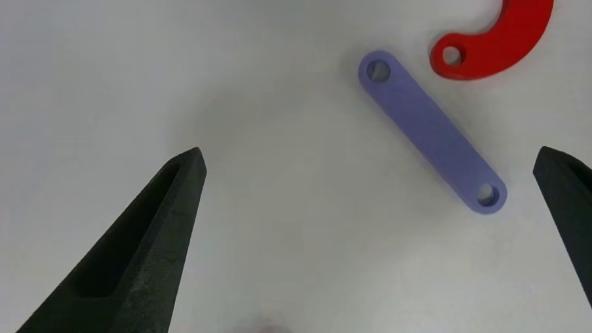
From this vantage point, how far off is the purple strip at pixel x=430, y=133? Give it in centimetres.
17.6

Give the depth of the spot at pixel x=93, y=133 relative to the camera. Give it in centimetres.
20.2

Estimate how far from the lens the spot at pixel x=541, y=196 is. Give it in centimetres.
17.8

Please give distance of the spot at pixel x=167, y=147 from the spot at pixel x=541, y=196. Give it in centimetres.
16.9

